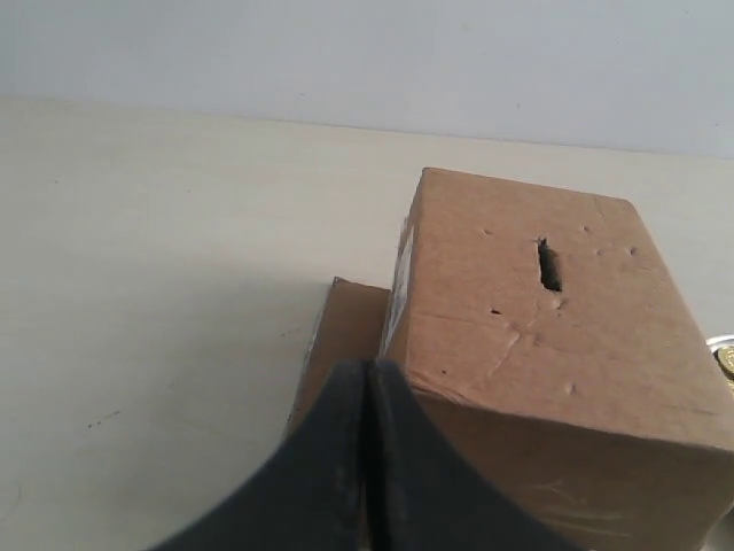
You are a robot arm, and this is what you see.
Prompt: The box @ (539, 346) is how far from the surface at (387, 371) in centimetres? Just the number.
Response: 14.8

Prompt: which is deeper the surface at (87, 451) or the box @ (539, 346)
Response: surface at (87, 451)

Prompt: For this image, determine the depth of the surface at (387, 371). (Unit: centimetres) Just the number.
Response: 10.8

